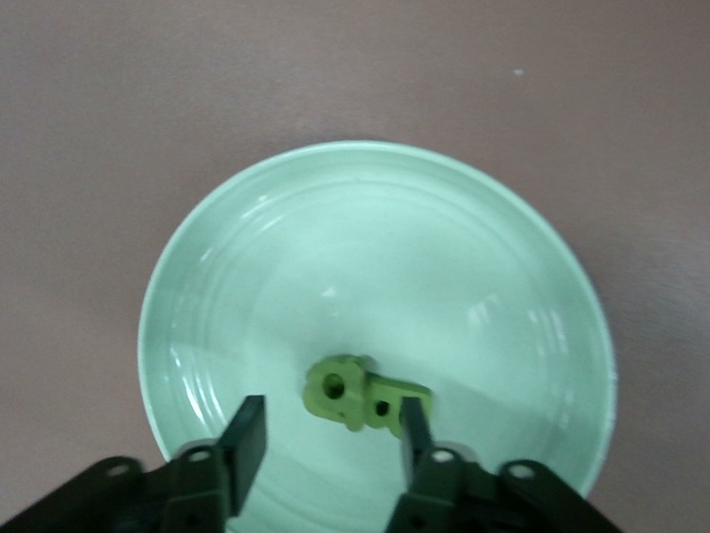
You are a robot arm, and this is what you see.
Need depth of the green plate seen at column 222, row 268 from the camera. I need it in meters.
Answer: Approximately 0.197 meters
which one is more distant pixel column 326, row 458 or pixel column 543, row 190
Answer: Pixel column 326, row 458
Which of pixel column 475, row 197 and pixel column 34, row 508 is at the greater distance from the camera?
Answer: Pixel column 475, row 197
